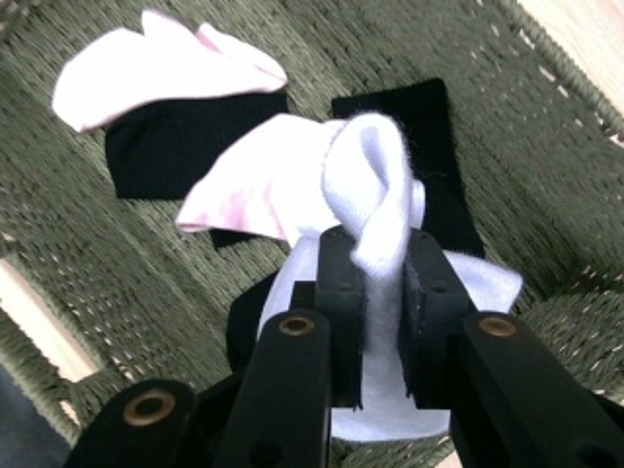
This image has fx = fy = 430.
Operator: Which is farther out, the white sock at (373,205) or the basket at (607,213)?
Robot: the basket
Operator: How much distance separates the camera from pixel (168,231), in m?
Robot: 0.298 metres
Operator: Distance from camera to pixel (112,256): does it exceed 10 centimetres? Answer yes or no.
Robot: yes
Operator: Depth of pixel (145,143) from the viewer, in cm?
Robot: 28.7 centimetres
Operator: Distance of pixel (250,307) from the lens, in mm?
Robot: 286 millimetres
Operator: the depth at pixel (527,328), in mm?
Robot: 69 millimetres
